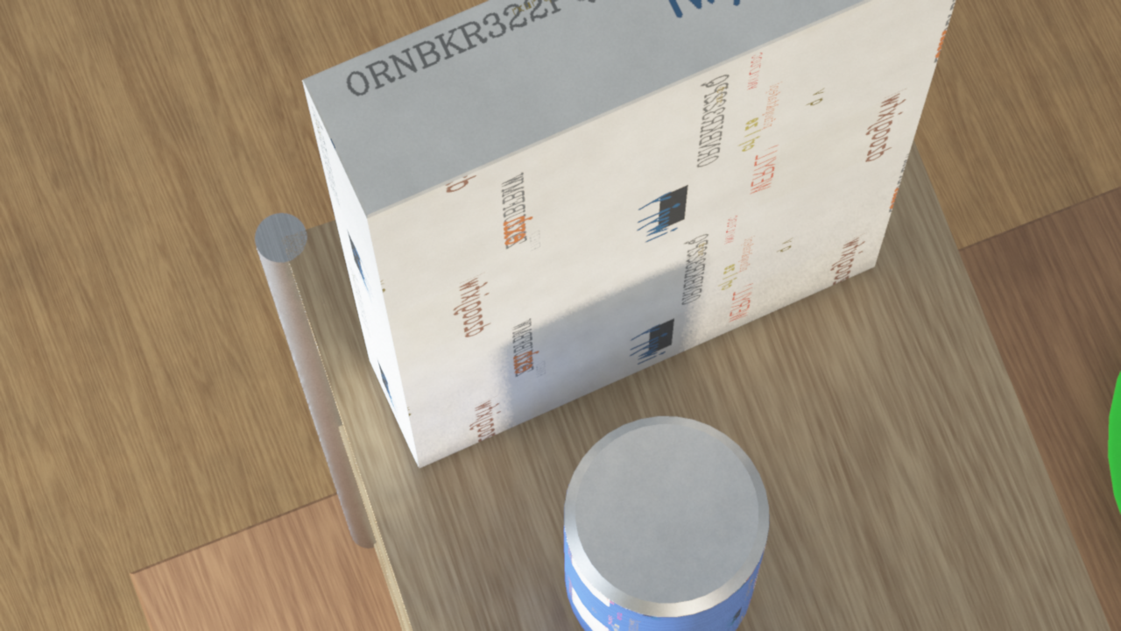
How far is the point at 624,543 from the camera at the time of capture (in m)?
1.10

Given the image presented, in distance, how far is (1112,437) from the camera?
5.765ft

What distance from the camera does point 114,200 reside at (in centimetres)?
272.7

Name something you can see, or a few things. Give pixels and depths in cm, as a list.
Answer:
- box [606,186]: 99.0 cm

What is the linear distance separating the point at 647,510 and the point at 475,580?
0.13 metres

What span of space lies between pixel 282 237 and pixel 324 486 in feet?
4.66

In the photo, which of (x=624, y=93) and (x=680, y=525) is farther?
(x=680, y=525)

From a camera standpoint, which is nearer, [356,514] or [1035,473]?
[1035,473]

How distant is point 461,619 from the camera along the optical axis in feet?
3.94

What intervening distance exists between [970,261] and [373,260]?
89.9 cm

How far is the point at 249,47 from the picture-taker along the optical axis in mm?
2768

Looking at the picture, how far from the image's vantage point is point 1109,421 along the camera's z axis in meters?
1.76

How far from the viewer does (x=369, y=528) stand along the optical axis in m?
1.72

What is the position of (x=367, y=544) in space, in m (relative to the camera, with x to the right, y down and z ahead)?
(-0.111, 0.131, 1.752)

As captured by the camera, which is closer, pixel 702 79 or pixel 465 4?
pixel 702 79

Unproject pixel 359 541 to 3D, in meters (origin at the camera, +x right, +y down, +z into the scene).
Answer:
(-0.115, 0.129, 1.748)

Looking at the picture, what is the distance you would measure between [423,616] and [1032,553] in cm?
24.1

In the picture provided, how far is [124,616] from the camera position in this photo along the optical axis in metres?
2.62
